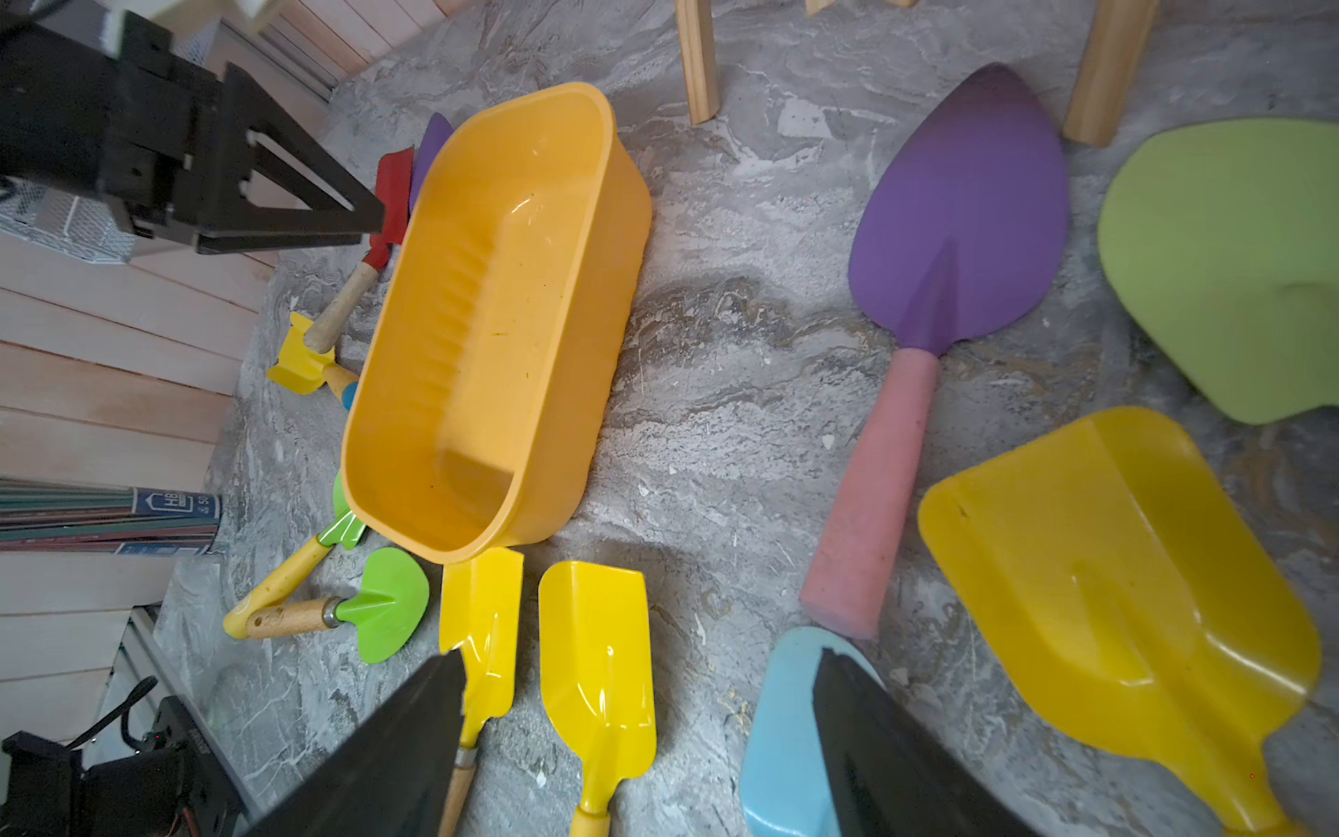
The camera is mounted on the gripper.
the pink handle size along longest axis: 0.106 metres
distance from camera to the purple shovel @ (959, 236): 0.191 metres
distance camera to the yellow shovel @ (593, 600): 0.233 metres
